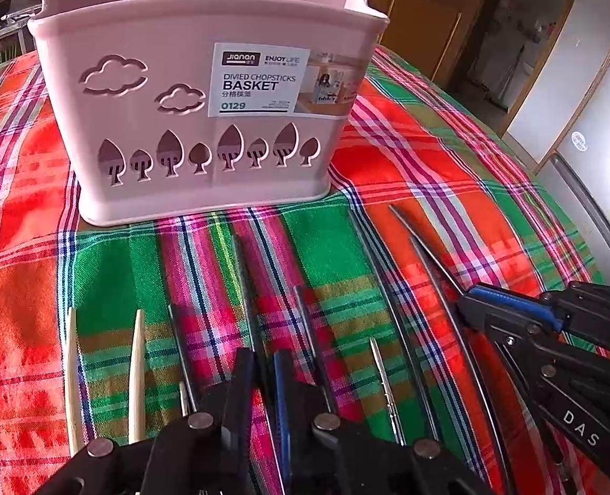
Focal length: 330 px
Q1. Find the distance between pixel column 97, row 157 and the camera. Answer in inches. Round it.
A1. Approximately 5 inches

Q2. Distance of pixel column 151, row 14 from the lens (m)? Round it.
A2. Approximately 0.08 metres

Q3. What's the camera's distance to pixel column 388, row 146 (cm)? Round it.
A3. Approximately 24 centimetres

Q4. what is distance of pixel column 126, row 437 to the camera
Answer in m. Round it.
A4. Approximately 0.09 metres

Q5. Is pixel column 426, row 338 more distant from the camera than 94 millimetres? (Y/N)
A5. Y

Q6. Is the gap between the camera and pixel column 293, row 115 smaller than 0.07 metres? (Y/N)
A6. N

